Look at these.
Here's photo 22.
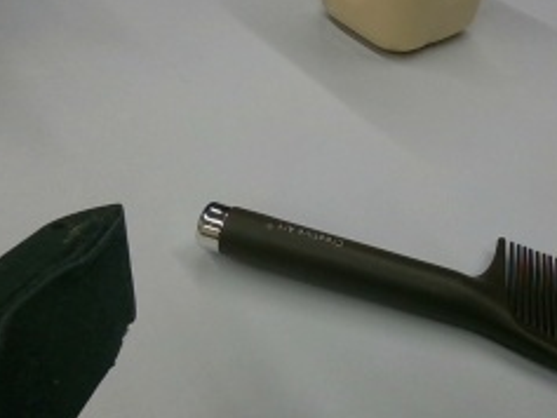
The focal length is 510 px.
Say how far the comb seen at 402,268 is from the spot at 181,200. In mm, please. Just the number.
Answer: 100
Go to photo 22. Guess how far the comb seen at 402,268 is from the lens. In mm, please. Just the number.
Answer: 177
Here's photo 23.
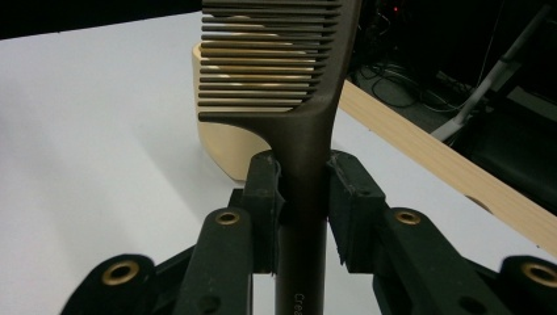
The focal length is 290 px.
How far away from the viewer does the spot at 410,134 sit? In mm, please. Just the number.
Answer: 400
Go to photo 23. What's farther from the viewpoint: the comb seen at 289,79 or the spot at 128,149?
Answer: spot at 128,149
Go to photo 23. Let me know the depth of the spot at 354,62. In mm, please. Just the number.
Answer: 1700
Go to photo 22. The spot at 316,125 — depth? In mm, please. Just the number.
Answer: 258
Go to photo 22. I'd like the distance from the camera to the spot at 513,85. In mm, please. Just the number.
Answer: 283
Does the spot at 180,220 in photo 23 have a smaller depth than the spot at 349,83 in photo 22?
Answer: yes
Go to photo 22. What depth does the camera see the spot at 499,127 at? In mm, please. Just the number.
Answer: 257
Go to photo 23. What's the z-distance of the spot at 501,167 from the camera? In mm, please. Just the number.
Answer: 713
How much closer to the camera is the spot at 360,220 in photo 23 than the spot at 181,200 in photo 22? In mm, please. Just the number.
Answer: 151
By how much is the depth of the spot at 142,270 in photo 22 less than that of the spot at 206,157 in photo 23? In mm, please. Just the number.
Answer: 96
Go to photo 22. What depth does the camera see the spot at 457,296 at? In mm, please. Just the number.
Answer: 172
